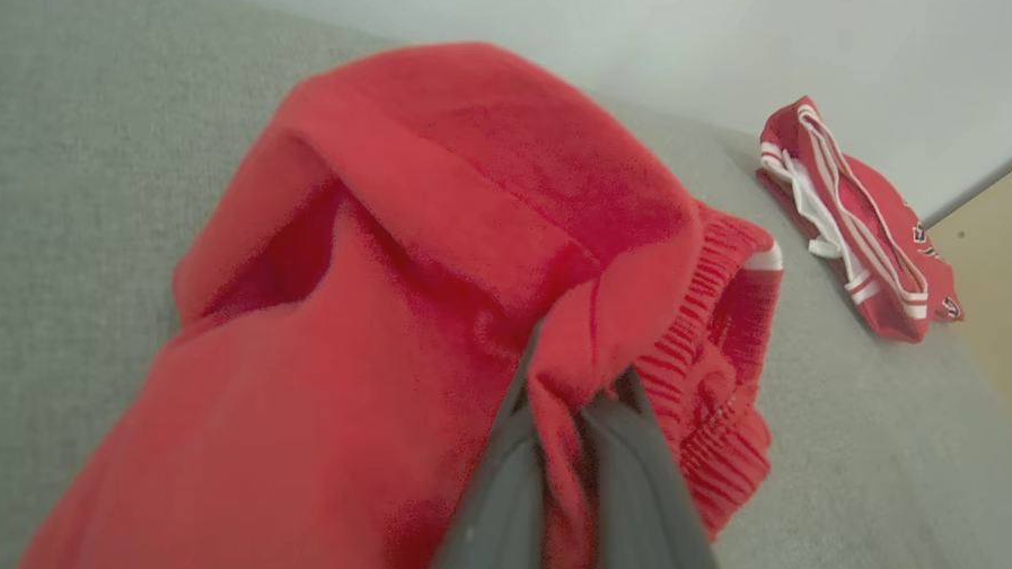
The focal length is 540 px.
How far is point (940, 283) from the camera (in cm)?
41.4
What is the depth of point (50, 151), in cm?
14.5
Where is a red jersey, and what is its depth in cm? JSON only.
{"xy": [858, 224], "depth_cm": 37.3}
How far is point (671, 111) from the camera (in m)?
0.613
